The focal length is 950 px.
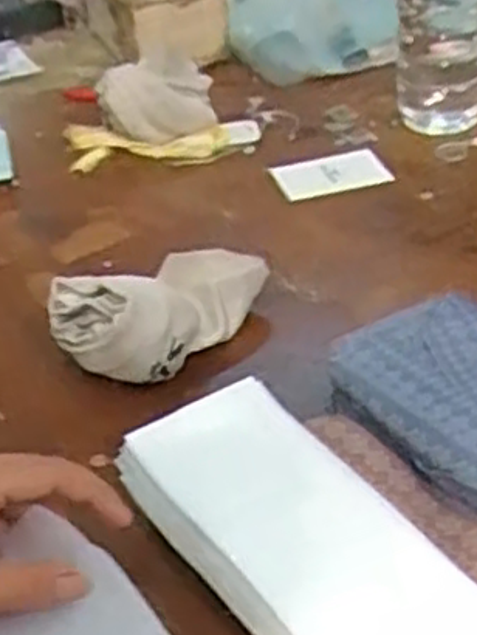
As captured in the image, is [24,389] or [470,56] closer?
[24,389]

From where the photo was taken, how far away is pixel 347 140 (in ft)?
2.821

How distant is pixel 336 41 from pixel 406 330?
58.0cm

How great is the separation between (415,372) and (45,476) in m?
0.190

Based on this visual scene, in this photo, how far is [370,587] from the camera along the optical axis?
38.8cm

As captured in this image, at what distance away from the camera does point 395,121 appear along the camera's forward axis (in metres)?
0.875

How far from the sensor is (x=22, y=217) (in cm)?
80.0

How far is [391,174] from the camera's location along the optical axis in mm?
798

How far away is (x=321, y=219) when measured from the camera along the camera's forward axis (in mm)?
755

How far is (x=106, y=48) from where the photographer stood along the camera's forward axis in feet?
3.515

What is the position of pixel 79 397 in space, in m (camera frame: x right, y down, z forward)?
(-0.097, 0.050, 0.596)

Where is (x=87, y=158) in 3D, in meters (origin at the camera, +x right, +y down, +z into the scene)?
(-0.128, -0.133, 0.869)

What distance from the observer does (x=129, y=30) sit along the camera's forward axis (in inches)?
38.10

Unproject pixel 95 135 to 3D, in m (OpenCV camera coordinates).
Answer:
(-0.121, -0.153, 0.871)

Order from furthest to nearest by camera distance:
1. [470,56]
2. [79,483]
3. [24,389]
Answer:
[470,56]
[24,389]
[79,483]

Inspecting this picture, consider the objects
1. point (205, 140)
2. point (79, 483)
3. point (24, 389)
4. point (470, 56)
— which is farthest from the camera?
point (205, 140)

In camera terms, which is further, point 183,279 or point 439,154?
point 439,154

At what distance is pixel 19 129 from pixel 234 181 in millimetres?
223

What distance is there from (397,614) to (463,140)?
1.799 feet

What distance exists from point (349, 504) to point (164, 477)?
93 millimetres

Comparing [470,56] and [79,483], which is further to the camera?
[470,56]

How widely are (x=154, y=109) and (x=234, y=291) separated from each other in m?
0.295

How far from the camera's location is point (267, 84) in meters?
0.978
